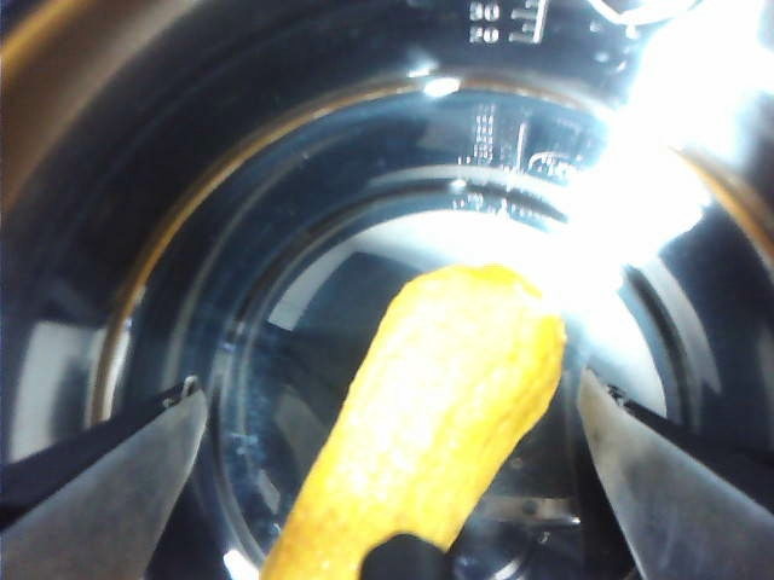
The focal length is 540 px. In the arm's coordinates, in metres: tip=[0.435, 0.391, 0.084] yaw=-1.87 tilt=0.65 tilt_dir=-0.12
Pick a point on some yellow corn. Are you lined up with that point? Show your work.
Yellow corn: at (434, 398)
Spot straight below the gripper: (396, 393)
Offset right in the image ≈ 0.012 m
Offset up in the image ≈ -0.004 m
Image right, in the arm's axes = (cos(yaw), sin(yaw)) = (cos(-1.87), sin(-1.87)) = (-0.295, -0.956)
Image up, in the arm's axes = (-sin(yaw), cos(yaw)) = (0.956, -0.295)
Move = offset right × image right + offset up × image up = 0.012 × (-0.295, -0.956) + (-0.004) × (0.956, -0.295) = (-0.007, -0.010) m
Target = tip + move = (0.435, 0.391) + (-0.007, -0.010) = (0.428, 0.381) m
Distance to move = √((-0.007)² + (-0.010)²) = 0.012 m
Lined up (within 0.02 m)? 0.012 < 0.02, so yes
